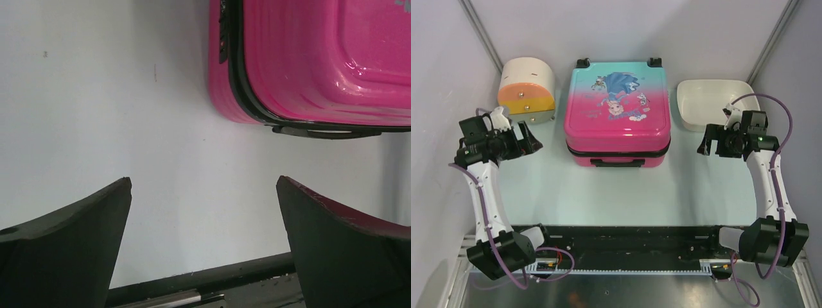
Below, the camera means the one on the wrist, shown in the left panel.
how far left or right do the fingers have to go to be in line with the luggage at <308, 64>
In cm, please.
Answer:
8.2cm to the right
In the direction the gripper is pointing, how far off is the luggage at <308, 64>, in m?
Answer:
roughly 0.106m
